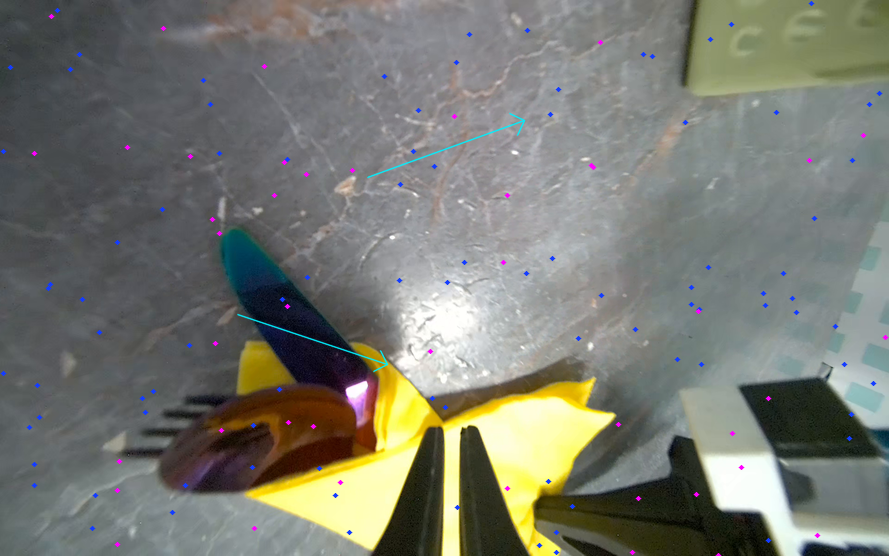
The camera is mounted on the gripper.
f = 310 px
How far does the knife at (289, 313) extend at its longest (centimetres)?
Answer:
close to 6.6 centimeters
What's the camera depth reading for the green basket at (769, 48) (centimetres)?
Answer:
I'd estimate 11.3 centimeters.
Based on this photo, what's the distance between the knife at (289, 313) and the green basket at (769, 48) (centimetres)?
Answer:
approx 18.7 centimeters
